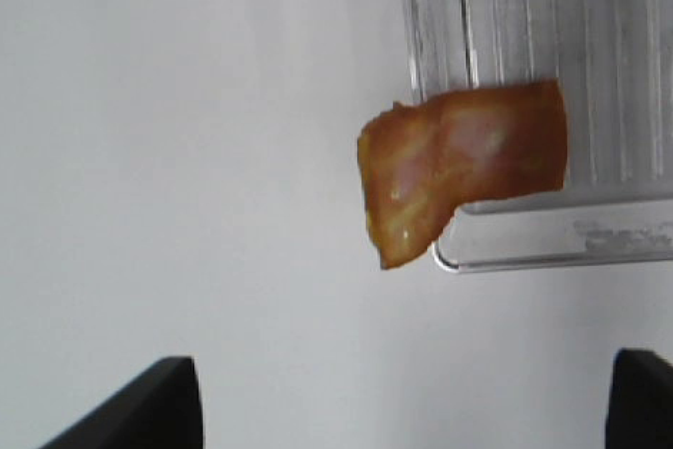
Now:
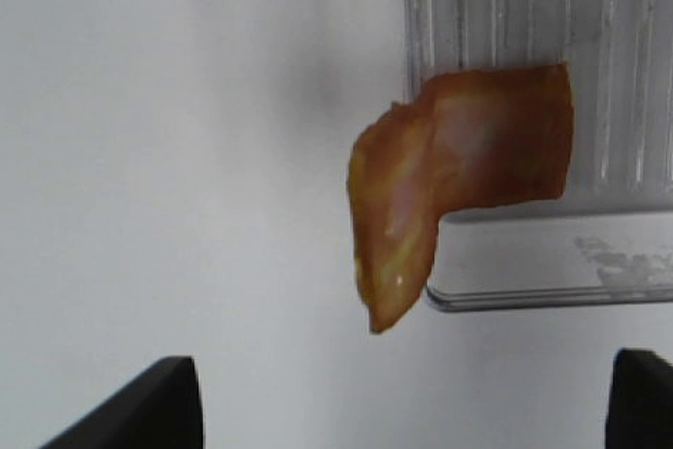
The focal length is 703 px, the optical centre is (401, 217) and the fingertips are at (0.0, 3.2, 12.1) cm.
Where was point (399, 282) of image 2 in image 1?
[405, 235]
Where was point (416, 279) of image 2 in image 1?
[422, 237]
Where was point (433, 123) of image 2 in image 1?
[442, 127]
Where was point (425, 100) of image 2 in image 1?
[430, 106]
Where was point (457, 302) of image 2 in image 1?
[466, 266]
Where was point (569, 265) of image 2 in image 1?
[564, 239]
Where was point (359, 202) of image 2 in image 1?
[365, 168]
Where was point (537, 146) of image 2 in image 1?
[538, 147]
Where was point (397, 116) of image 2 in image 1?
[398, 112]
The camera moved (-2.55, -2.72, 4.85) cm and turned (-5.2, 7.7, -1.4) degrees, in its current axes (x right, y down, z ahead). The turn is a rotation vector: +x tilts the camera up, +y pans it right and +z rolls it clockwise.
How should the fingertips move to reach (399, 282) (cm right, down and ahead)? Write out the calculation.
Match in image 1: (405, 235)
Lens distortion: small
With the camera's turn undone = (405, 235) rotated by (5.2, -7.7, 1.4) degrees = (310, 170)
Disparity in y = 170 − 282 = -112 px
Pixels from centre = 170 − 217 = -47 px
Depth = (focal length × move down − pixels from centre × move ahead) ÷ disparity = (703 × (-2.72) − (-47) × 4.85) ÷ (-112) = (-1912.16 − (-227.95)) ÷ (-112) = -1684.21 ÷ (-112) = 15.0 cm
Right of the camera = (x − centre x) × depth ÷ focal length = (399 − 401) × 15.0 ÷ 703 = 0.0 cm
Down from the camera = (y − centre y) × depth ÷ focal length = (282 − 217) × 15.0 ÷ 703 = 1.4 cm
From the fingertips = (right, down, depth) − fingertips = (0.0, 1.4, 15.0) − (0.0, 3.2, 12.1) = (0.0, -1.8, 2.9) cm
Between the fingers? no
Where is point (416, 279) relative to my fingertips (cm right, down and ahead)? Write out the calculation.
Match in image 1: (422, 237)
Lens distortion: small
With the camera's turn undone = (422, 237) rotated by (5.2, -7.7, 1.4) degrees = (327, 172)
Disparity in y = 172 − 279 = -107 px
Pixels from centre = 172 − 217 = -45 px
Depth = (focal length × move down − pixels from centre × move ahead) ÷ disparity = (703 × (-2.72) − (-45) × 4.85) ÷ (-107) = (-1912.16 − (-218.25)) ÷ (-107) = -1693.91 ÷ (-107) = 15.8 cm
Right of the camera = (x − centre x) × depth ÷ focal length = (416 − 401) × 15.8 ÷ 703 = 0.3 cm
Down from the camera = (y − centre y) × depth ÷ focal length = (279 − 217) × 15.8 ÷ 703 = 1.4 cm
From the fingertips = (right, down, depth) − fingertips = (0.3, 1.4, 15.8) − (0.0, 3.2, 12.1) = (0.3, -1.8, 3.7) cm
Between the fingers? no
